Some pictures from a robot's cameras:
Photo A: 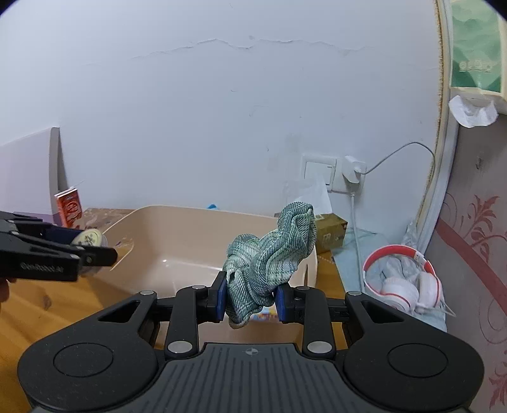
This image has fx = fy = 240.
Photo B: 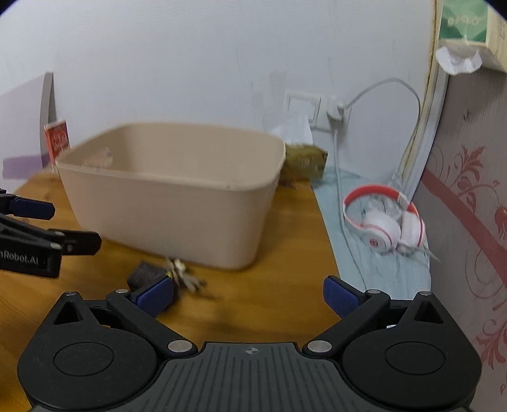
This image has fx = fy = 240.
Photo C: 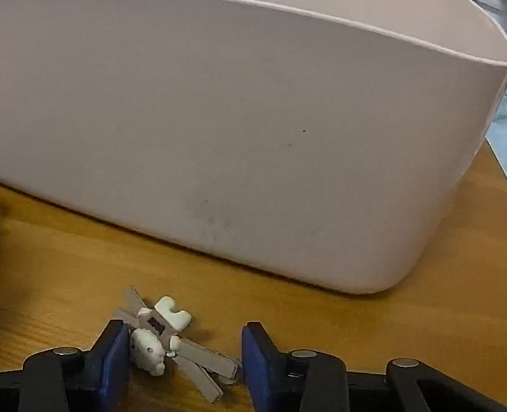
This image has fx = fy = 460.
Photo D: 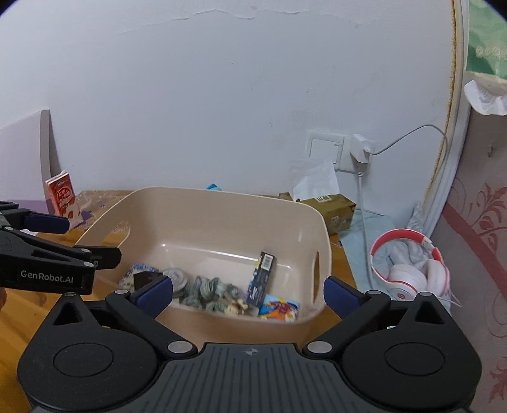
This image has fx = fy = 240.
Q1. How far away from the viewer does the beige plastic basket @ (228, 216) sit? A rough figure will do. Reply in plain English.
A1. It's about 37 cm away.

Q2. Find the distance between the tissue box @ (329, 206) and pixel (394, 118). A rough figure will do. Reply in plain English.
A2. Around 30 cm.

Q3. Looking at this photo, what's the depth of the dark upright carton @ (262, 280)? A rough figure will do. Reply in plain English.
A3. It's about 33 cm away.

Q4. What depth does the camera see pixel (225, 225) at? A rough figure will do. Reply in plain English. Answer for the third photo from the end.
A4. Approximately 22 cm.

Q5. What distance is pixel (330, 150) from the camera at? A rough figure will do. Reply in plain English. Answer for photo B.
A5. I'd estimate 61 cm.

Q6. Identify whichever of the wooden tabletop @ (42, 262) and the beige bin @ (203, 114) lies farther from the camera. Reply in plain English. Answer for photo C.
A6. The wooden tabletop.

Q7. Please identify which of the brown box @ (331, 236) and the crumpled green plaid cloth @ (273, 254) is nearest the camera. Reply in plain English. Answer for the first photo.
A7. The crumpled green plaid cloth is nearer the lens.

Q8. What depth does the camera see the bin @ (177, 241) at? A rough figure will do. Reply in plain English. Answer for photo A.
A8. It's 42 cm away.

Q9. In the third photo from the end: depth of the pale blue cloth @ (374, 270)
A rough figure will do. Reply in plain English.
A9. I'd estimate 42 cm.

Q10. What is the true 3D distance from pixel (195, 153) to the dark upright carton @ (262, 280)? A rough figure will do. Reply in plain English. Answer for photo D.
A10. Looks like 38 cm.

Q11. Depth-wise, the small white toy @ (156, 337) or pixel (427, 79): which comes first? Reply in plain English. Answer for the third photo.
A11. Closer: pixel (427, 79)

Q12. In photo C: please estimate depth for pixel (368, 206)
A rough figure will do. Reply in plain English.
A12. The depth is 16 cm.

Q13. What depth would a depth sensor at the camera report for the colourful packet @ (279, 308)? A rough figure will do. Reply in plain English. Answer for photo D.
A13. Estimated at 29 cm.

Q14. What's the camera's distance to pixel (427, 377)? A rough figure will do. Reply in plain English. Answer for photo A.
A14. Maybe 4 cm.

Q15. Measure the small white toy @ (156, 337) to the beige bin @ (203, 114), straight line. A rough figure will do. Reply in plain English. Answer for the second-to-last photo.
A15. About 7 cm.

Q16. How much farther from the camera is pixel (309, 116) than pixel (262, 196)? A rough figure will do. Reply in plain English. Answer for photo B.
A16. Depth difference is 35 cm.

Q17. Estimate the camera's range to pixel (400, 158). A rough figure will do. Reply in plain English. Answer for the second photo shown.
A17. Approximately 60 cm.

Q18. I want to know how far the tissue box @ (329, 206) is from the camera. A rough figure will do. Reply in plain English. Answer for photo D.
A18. Roughly 44 cm.

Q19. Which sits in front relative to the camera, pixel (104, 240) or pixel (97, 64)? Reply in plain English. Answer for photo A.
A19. I'd say pixel (104, 240).

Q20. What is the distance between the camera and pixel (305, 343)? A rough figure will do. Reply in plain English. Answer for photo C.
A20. Estimated at 18 cm.

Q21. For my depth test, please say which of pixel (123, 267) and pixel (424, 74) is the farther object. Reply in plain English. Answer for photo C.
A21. Pixel (123, 267), I'd say.

